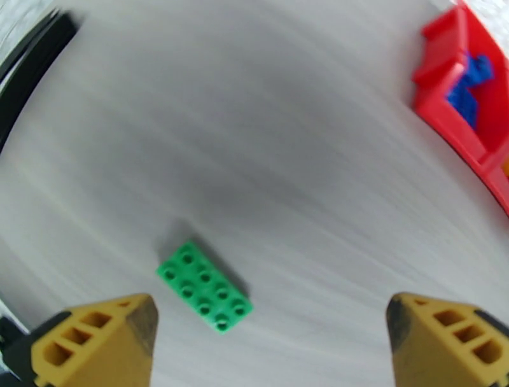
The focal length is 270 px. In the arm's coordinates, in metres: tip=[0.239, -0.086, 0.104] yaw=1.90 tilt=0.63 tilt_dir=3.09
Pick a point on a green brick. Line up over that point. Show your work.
Green brick: pixel (188, 272)
Spot straight below the gripper: (232, 266)
Gap right in the image ≈ -0.032 m
Gap up in the image ≈ 0.000 m
Image right, in the arm's axes = (cos(yaw), sin(yaw)) = (cos(1.90), sin(1.90)) = (-0.323, 0.946)
Image up, in the arm's axes = (-sin(yaw), cos(yaw)) = (-0.946, -0.323)
Move = gap right * image right + gap up * image up = -0.032 * (-0.323, 0.946) + 0.000 * (-0.946, -0.323) = (0.010, -0.030) m
New position = tip + move = (0.239, -0.086) + (0.010, -0.030) = (0.249, -0.116) m
Length of the move = sqrt(0.010^2 + (-0.030)^2) = 0.032 m
Lined up to begin with (within 0.02 m)? 0.032 >= 0.02, so no
